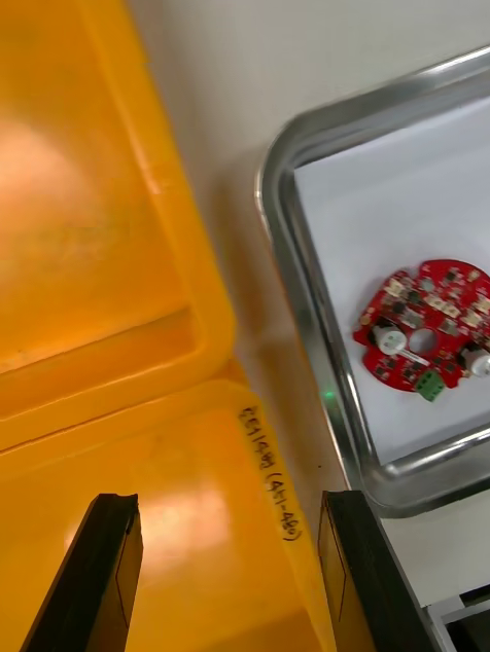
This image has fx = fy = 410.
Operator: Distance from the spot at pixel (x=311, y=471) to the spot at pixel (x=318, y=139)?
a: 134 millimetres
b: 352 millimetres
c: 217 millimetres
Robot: c
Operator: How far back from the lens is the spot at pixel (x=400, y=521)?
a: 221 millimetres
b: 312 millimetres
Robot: b
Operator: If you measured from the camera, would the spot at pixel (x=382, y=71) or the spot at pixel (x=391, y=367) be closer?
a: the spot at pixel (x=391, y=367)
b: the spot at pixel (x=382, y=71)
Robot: b
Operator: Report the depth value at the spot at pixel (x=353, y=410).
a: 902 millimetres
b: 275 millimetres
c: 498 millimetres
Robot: b
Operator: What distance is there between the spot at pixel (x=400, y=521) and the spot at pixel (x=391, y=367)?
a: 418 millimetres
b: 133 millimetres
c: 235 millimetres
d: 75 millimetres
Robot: b
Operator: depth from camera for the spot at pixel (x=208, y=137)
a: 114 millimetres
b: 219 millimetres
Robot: b
